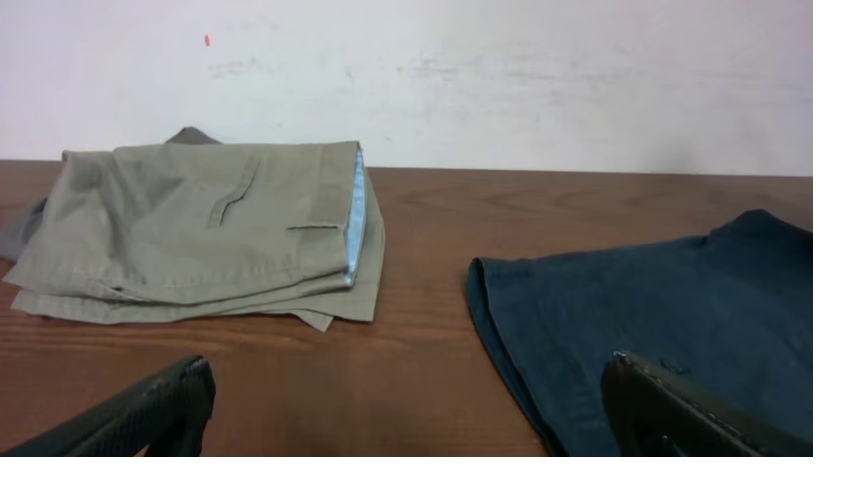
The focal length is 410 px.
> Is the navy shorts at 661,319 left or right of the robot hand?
right
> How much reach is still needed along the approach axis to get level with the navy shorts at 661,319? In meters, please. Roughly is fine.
0.20 m
